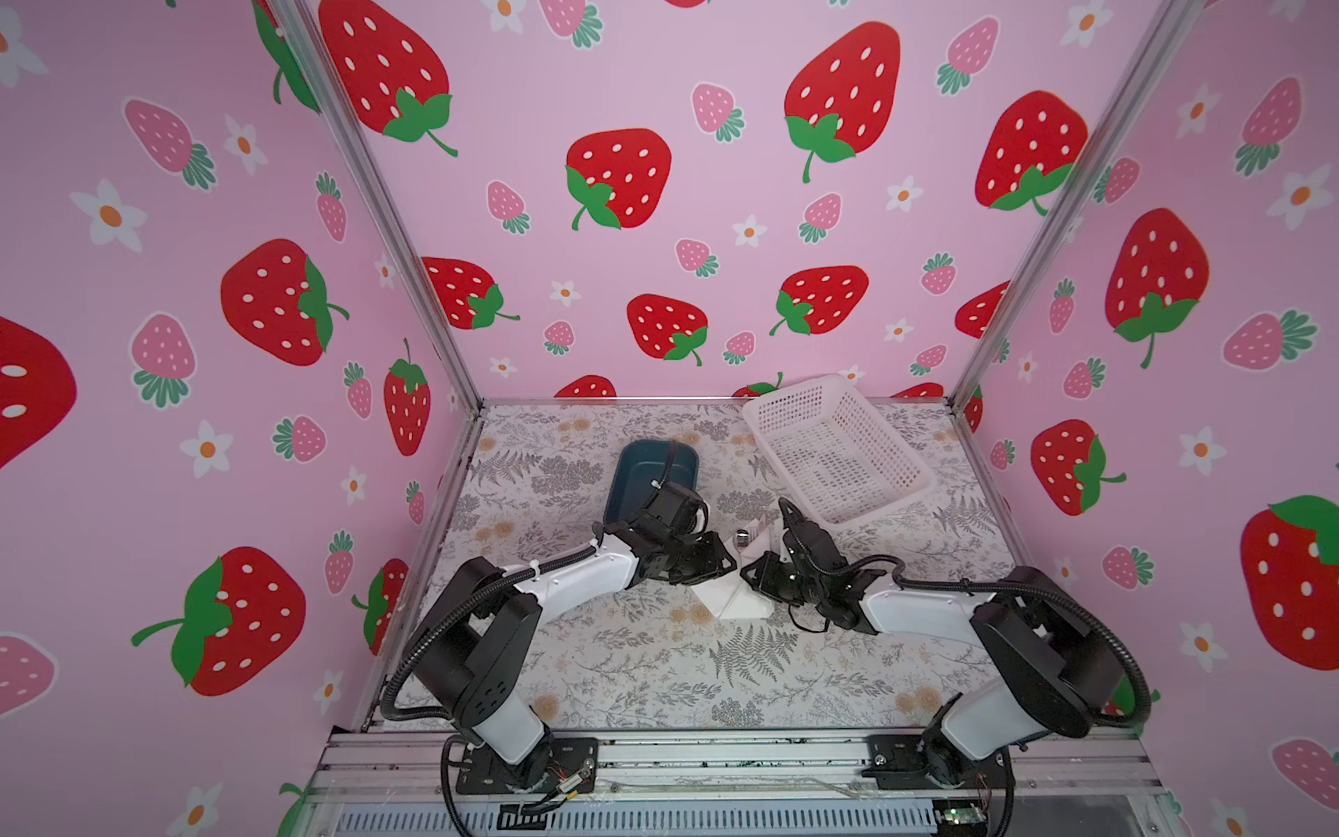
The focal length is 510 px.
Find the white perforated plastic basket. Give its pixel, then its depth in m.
(840, 462), 1.123 m
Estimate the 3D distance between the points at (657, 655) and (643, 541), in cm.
30.4
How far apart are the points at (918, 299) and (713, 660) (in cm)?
83.2
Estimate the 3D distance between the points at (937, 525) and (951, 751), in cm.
47.3
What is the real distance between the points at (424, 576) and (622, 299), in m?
0.680
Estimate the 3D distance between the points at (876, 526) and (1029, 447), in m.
0.344
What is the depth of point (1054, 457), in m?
0.951
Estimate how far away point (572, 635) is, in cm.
88.7
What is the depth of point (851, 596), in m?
0.665
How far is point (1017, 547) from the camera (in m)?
1.046
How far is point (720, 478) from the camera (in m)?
1.102
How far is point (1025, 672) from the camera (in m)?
0.461
